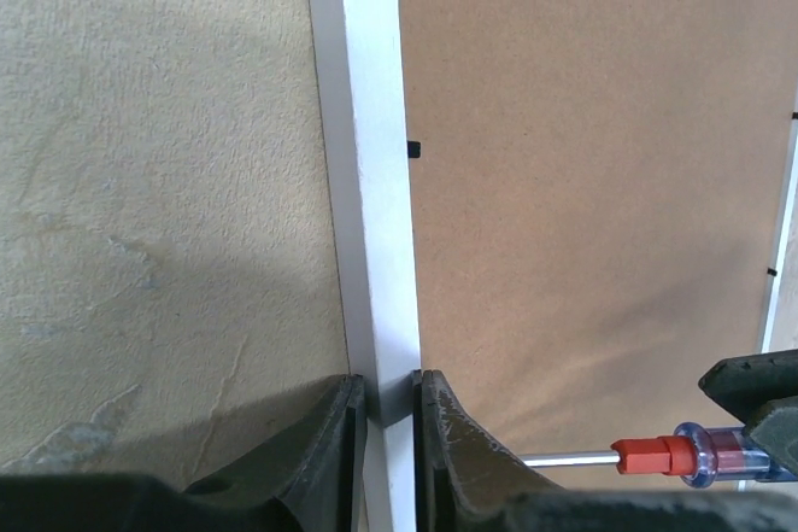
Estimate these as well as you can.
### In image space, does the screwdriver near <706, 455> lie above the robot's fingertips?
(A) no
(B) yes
(A) no

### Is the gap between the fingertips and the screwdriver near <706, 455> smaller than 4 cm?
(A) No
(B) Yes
(A) No

